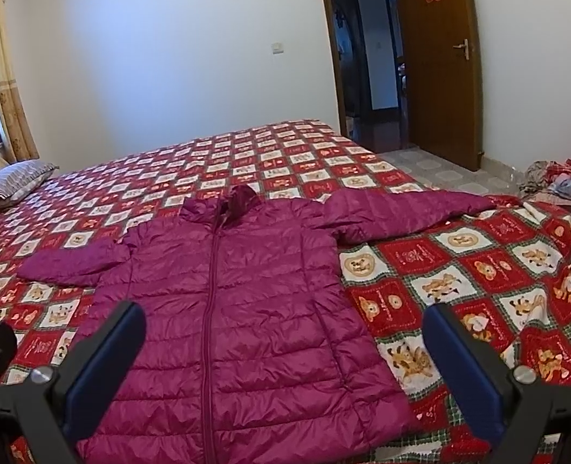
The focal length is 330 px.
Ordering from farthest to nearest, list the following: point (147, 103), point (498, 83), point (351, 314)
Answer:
1. point (147, 103)
2. point (498, 83)
3. point (351, 314)

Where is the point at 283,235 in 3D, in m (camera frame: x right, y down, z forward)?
(-0.004, 0.007, 0.594)

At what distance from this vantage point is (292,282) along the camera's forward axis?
0.47 meters

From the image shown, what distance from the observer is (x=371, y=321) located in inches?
16.07

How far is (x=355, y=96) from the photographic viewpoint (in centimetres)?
408.4

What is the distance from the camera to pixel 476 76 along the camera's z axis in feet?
6.25

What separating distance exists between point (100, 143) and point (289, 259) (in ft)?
7.71

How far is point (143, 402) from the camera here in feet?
1.05

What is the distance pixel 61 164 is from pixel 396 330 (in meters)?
2.72

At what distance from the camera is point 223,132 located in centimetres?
245.9

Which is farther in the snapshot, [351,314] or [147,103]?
[147,103]

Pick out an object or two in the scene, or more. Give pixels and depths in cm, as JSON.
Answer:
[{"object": "open door", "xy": [437, 47], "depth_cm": 215.3}]

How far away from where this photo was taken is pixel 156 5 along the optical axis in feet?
6.18

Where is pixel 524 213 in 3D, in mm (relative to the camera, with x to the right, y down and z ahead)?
(444, -26, 498)

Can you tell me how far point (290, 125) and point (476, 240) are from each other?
1.25 m

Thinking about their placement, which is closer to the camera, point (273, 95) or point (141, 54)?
point (141, 54)

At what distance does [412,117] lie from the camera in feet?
9.58

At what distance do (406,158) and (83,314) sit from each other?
2.74m
